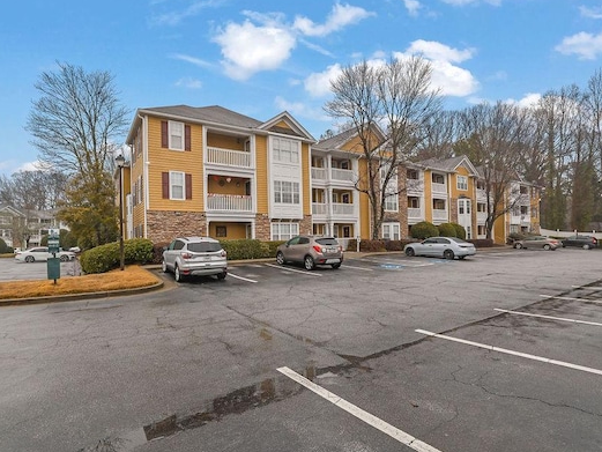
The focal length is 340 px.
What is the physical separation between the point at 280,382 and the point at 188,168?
19.5 m

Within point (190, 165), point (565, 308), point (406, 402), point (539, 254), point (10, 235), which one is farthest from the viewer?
point (10, 235)

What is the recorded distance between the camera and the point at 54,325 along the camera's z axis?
22.4ft

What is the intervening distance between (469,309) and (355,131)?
24.9 meters

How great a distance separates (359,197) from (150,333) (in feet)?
88.4

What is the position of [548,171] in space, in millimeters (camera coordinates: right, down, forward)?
(36772, -8082, 51640)

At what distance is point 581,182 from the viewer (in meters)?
48.4

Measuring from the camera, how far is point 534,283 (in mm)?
11961

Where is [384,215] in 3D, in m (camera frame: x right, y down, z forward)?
(7.72, -0.97, 31.89)

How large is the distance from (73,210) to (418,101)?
27548 mm

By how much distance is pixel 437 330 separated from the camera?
6.28 m

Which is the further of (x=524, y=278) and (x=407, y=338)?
(x=524, y=278)

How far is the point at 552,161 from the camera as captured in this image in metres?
49.1

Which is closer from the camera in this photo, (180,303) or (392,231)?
(180,303)

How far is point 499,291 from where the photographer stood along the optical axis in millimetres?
10374

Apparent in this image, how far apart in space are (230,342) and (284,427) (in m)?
2.70

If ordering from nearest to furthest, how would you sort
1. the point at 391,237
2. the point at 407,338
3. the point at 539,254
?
1. the point at 407,338
2. the point at 539,254
3. the point at 391,237

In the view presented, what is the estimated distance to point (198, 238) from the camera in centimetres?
1311

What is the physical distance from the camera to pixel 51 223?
2718 inches

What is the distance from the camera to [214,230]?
24.1 meters

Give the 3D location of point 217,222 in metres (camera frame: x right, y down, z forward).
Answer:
(-5.94, -0.25, 24.19)

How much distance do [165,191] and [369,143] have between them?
17.6 meters

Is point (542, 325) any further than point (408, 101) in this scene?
No
